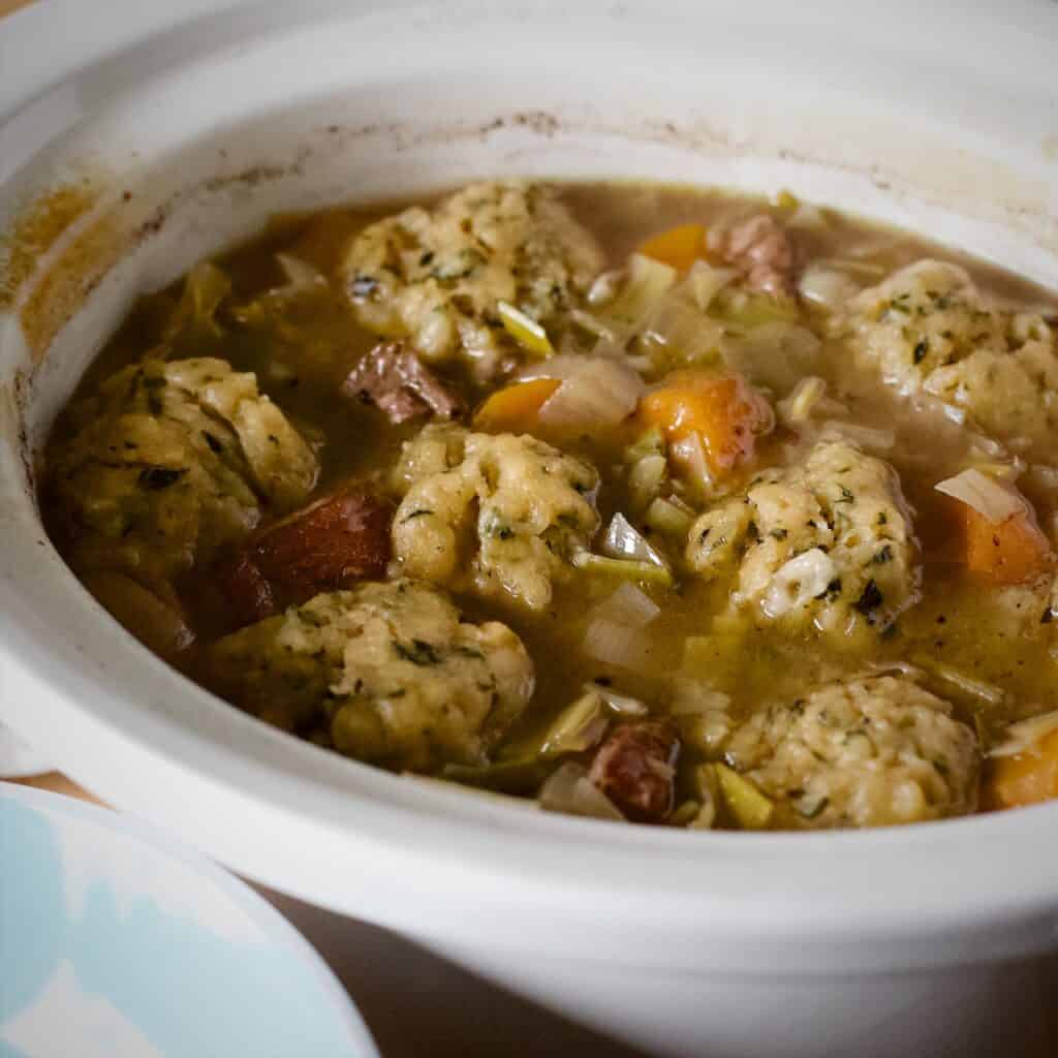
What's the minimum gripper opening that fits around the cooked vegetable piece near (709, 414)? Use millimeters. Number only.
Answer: 24
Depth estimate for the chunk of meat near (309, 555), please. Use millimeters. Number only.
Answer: 380
